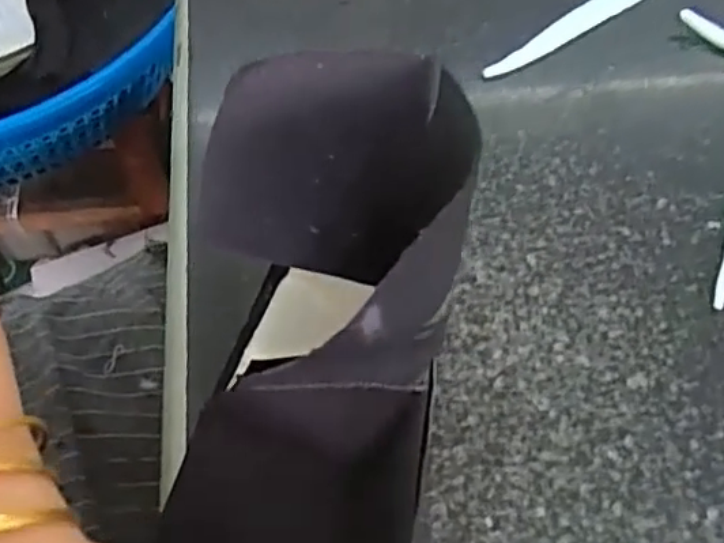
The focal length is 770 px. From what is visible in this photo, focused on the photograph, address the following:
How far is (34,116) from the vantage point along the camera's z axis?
604mm

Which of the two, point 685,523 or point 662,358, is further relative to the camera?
point 662,358

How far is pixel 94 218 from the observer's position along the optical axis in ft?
3.015

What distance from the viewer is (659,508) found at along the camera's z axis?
246 mm

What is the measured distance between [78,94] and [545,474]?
50.3 centimetres

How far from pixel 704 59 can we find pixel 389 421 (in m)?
0.240

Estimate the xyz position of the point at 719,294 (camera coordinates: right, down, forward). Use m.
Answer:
(0.129, 0.008, 0.286)

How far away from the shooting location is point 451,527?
24.2 cm

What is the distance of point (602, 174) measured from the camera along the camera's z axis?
1.028 feet

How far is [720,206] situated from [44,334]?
33.3 cm

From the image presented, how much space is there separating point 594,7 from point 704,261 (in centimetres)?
14.6

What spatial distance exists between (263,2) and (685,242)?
26.7 cm

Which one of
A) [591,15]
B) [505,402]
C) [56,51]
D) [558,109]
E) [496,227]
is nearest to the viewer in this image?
[505,402]

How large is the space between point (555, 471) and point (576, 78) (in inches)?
7.07

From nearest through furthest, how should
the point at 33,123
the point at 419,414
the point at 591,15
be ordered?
1. the point at 419,414
2. the point at 591,15
3. the point at 33,123

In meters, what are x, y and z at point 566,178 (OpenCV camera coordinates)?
(0.082, -0.038, 0.312)

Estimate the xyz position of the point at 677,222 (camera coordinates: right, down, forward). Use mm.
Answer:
(121, -19, 303)

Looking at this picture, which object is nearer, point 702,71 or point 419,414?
point 419,414

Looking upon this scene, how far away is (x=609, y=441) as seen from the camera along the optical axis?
25.7 cm

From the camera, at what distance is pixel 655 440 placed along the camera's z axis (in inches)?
10.13

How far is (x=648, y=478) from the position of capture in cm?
25.1

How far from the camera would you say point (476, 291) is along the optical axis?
285mm
